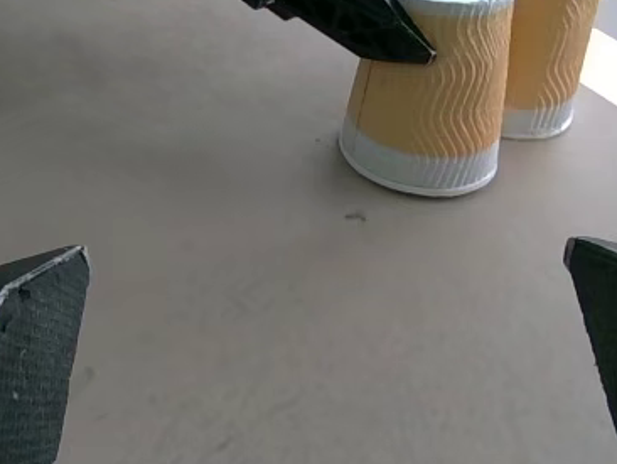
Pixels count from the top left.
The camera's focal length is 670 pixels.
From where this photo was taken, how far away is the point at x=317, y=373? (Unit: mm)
Looks like 235 mm.

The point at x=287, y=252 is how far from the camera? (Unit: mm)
Estimated at 273 mm.

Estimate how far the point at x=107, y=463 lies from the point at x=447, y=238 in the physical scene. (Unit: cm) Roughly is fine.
Close to 16 cm.

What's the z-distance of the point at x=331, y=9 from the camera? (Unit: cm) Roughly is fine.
It's 26 cm away.

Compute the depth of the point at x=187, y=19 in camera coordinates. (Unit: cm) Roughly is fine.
About 39 cm from the camera.

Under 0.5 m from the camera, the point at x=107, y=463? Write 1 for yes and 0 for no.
1

